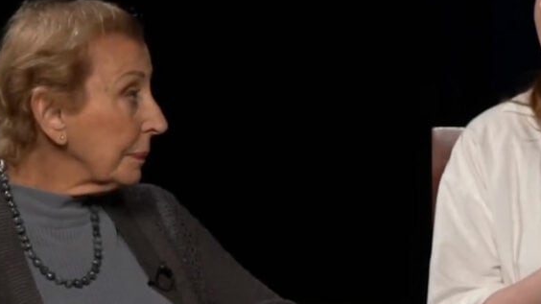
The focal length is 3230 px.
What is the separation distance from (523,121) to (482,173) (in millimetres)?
177

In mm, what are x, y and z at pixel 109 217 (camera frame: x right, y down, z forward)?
(-292, 119, 5878)

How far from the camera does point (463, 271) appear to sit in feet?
19.1

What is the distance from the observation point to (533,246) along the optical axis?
579 centimetres

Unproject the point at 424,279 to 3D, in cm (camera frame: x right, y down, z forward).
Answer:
(51, 42, 1069)

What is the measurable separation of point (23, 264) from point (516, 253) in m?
0.92

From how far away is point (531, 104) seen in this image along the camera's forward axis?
19.9 feet

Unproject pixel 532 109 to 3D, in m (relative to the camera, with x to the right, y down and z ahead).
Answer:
(0.49, -0.08, 6.04)

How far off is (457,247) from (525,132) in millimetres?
301

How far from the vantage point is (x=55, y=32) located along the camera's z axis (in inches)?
219

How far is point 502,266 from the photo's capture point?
585cm

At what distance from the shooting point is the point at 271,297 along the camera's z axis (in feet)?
19.8

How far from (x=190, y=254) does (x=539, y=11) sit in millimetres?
798

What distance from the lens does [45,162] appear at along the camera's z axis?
5680 millimetres

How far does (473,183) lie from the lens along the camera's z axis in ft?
19.3

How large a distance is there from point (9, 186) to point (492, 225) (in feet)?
2.92

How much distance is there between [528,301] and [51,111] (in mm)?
885

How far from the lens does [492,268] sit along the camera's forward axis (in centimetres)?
583
